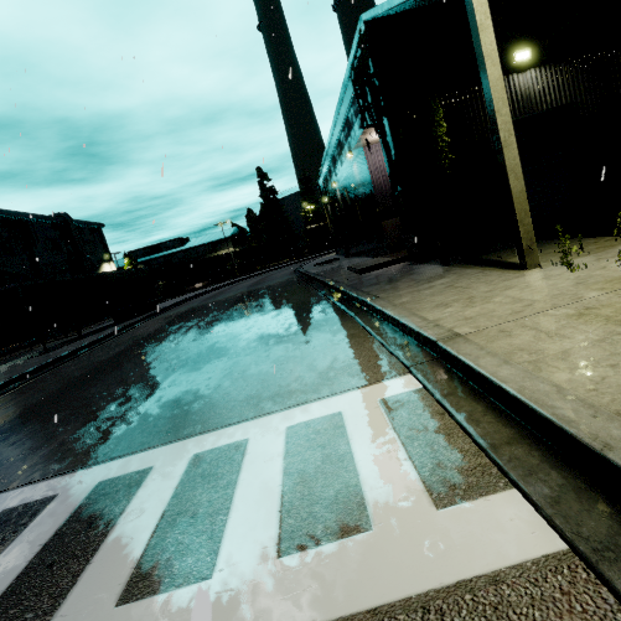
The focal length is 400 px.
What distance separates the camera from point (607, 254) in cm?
674

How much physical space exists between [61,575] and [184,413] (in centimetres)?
284

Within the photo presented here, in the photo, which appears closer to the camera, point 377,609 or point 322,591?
point 377,609

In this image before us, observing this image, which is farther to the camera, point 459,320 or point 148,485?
point 459,320

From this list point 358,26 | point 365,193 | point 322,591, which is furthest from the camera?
point 365,193

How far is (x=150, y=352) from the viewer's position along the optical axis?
12.6 m

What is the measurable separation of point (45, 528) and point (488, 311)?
5.56 meters

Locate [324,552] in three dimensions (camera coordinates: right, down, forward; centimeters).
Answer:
(9, 148, 247)

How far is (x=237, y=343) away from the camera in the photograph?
389 inches

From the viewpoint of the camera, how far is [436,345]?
4.80 meters

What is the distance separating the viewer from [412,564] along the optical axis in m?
2.19

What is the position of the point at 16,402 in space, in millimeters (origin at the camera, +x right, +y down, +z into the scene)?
(-7653, 2391, 10674)

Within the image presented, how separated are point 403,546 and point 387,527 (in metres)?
0.19

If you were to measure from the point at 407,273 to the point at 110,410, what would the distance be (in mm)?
8393

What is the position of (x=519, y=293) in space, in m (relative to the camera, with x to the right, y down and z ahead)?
(3.20, -0.26, 5.93)

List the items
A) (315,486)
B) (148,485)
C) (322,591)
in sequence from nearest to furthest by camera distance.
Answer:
(322,591) < (315,486) < (148,485)

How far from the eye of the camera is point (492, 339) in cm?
441

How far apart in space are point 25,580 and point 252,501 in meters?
1.75

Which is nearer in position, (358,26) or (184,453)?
(184,453)

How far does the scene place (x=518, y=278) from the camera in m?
6.93

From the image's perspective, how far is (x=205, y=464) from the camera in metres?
4.09

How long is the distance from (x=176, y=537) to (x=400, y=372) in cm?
299

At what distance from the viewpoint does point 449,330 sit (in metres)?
5.06
